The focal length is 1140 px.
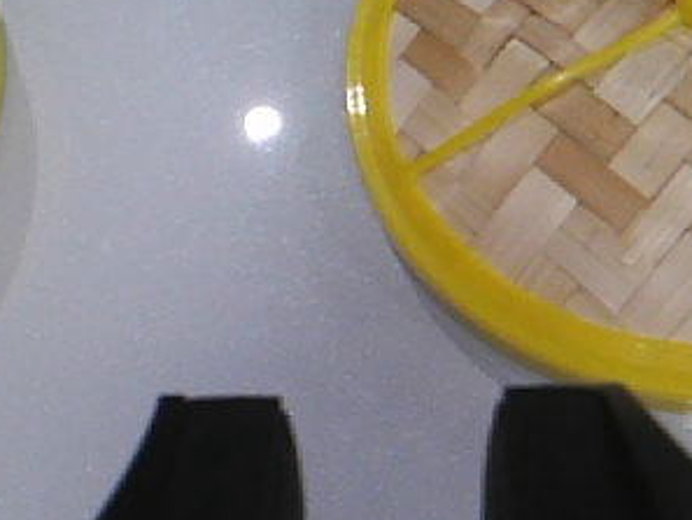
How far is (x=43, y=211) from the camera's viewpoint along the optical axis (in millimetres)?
389

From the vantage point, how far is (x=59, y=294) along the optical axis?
1.233 feet

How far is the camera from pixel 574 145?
33.3 cm

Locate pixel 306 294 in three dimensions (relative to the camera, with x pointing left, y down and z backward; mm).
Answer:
(12, 11, -363)

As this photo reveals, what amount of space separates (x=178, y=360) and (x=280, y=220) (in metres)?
0.055

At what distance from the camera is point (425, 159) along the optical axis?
34.9 centimetres

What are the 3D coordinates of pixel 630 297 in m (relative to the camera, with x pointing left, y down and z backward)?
(-0.080, 0.010, -0.322)

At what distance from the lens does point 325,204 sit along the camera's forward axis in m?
0.375

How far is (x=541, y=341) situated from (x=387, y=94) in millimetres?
94

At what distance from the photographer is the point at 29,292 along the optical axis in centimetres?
37.8

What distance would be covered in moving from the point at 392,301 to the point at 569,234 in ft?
0.201

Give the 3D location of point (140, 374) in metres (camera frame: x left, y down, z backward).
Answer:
(0.063, 0.035, -0.361)

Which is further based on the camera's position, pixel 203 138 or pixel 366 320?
pixel 203 138

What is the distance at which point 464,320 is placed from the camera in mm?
352

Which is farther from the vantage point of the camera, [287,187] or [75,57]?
[75,57]

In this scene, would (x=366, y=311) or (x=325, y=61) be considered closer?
(x=366, y=311)

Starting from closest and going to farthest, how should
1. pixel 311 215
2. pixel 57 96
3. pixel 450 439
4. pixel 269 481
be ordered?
pixel 269 481
pixel 450 439
pixel 311 215
pixel 57 96

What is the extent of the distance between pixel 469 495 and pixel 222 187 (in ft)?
0.422

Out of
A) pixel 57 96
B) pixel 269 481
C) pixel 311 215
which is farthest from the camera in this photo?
pixel 57 96

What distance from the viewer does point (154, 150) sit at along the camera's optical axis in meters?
0.392

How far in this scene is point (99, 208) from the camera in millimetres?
386

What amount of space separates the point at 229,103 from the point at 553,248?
130mm

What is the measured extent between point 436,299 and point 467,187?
0.123 feet
